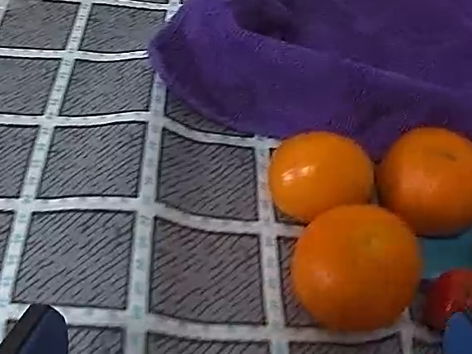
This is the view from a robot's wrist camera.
If this photo were printed and then turned round through a full circle, which side would the large orange at (355, 259) be on, left or right?

Right.

To crop away whatever lies beyond the large orange at (355, 259), on the side opposite the red fruit at (460, 289), which edge of the image would you trim, left or right?

Left.

